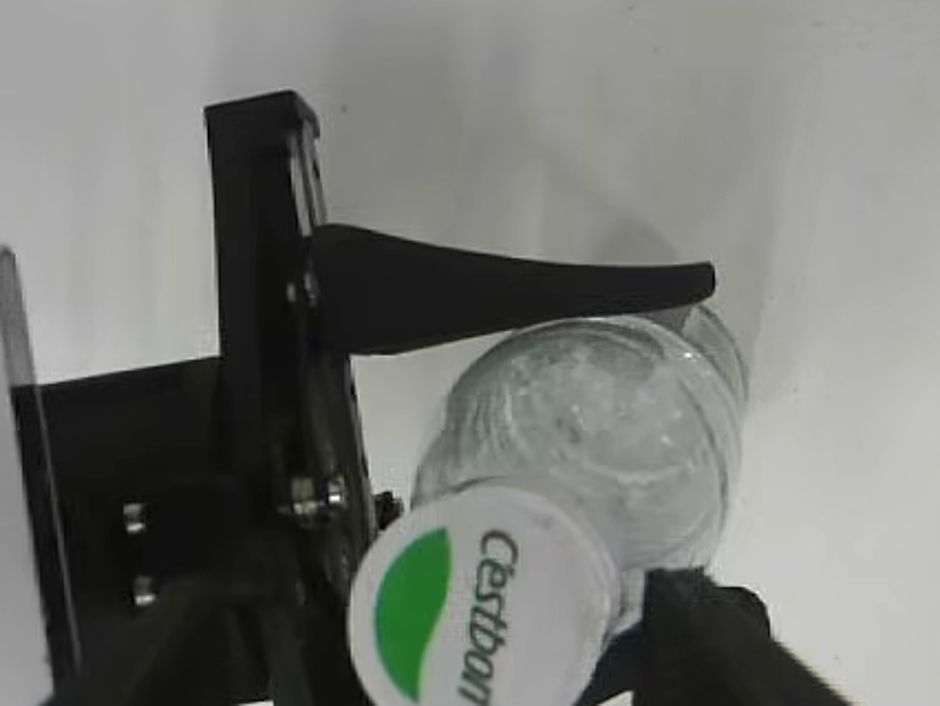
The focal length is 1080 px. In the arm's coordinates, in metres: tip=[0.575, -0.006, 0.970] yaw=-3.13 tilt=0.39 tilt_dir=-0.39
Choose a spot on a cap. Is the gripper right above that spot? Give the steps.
Cap: at (475, 623)
Spot straight below the gripper: (478, 595)
Offset right in the image ≈ 0.000 m
Offset up in the image ≈ -0.003 m
Image right, in the arm's axes = (cos(yaw), sin(yaw)) = (cos(-3.13), sin(-3.13)) = (-1.000, -0.012)
Image up, in the arm's axes = (-sin(yaw), cos(yaw)) = (0.012, -1.000)
Move = offset right * image right + offset up * image up = 0.000 * (-1.000, -0.012) + (-0.003) * (0.012, -1.000) = (0.000, 0.003) m
New position = tip + move = (0.575, -0.006) + (0.000, 0.003) = (0.575, -0.003) m
Length of the move = sqrt(0.000^2 + 0.003^2) = 0.003 m
Lined up (within 0.02 m)? 0.003 < 0.02, so yes
